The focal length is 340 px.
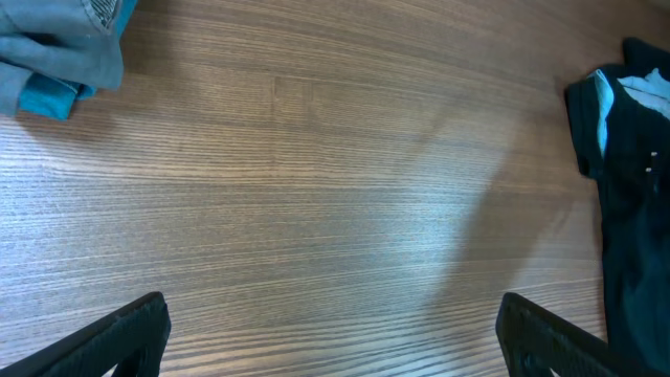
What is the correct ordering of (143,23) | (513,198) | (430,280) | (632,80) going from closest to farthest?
(143,23) → (430,280) → (513,198) → (632,80)

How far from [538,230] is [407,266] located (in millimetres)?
214

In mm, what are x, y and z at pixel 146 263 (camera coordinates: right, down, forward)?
(-141, 55, 251)

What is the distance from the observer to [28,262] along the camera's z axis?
22.2cm

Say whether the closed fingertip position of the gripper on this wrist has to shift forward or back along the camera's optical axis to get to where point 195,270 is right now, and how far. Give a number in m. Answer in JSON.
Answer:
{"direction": "forward", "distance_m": 0.169}

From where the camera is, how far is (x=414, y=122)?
14.70 inches

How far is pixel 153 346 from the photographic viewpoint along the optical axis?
0.289ft

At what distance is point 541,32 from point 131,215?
0.57 m

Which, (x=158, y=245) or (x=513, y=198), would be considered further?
(x=513, y=198)

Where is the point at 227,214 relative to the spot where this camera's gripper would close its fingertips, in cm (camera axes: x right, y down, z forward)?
(-8.8, -1.3, 18.4)

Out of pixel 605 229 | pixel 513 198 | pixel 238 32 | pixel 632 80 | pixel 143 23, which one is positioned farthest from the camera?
pixel 632 80

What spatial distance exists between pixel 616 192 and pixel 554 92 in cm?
17.8

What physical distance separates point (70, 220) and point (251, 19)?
0.721ft

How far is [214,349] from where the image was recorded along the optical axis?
263mm

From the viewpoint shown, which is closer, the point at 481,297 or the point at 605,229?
the point at 481,297

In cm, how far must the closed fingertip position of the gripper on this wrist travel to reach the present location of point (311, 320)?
22.0

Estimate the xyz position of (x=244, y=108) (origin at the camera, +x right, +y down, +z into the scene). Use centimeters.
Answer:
(-7.9, -7.0, 29.6)

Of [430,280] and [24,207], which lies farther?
[430,280]

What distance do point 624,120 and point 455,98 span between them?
12.69 inches

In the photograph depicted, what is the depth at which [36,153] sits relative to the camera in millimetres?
231

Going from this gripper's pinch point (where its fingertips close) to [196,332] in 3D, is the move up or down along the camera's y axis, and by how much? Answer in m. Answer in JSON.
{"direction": "down", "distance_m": 0.076}

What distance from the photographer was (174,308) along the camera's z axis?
0.26m

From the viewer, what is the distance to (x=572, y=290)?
45.6 cm

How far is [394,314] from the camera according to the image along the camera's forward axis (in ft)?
1.10

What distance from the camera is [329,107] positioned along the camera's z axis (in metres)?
0.33

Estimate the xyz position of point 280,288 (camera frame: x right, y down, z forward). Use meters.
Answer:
(-0.047, 0.085, 0.290)

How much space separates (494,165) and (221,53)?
0.33 m
